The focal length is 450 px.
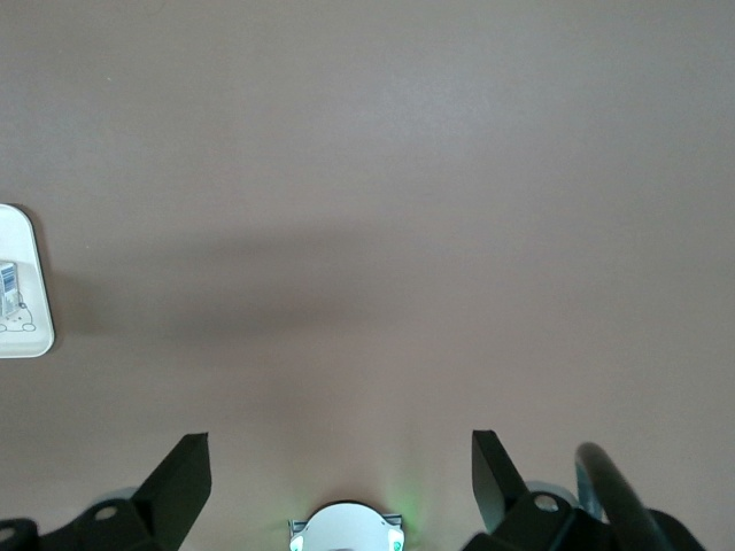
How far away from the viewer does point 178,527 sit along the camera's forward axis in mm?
124

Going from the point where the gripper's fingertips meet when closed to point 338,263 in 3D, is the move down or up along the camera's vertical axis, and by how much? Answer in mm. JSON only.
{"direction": "up", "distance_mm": 79}

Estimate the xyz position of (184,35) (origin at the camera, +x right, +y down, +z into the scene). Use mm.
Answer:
(-229, -299, 542)

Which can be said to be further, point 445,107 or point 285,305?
point 285,305

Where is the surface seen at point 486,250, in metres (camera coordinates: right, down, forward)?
(0.161, -0.037, 0.617)

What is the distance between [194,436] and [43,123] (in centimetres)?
61.0

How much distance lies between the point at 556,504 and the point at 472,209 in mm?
527

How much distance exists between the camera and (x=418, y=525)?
73.7 centimetres

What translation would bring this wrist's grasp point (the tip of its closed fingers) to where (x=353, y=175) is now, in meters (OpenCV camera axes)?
(-0.012, -0.195, 0.425)

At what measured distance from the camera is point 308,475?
2.324ft

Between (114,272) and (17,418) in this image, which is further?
(17,418)

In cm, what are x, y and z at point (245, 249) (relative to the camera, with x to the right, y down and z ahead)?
(-17.3, -3.8, 61.3)

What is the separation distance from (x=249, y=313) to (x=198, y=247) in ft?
0.383

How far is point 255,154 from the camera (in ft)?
1.903

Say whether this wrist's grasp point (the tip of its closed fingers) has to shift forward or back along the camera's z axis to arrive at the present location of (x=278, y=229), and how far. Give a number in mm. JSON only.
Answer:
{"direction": "forward", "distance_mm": 442}

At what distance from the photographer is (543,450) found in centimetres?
70.2

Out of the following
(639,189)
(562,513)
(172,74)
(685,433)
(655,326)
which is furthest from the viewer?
(685,433)

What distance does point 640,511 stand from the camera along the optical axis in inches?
3.86

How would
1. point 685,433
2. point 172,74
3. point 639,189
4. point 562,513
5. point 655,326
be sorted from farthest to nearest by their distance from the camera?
point 685,433
point 655,326
point 639,189
point 172,74
point 562,513

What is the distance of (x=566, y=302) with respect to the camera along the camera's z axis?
638mm

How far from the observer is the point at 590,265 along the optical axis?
24.61 inches

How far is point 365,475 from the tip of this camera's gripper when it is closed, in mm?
604

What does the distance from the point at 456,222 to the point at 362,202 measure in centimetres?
13.1

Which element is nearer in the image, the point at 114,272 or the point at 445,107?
the point at 445,107

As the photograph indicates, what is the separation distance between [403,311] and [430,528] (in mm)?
389

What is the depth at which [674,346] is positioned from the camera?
65.9cm

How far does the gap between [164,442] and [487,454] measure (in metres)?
0.693
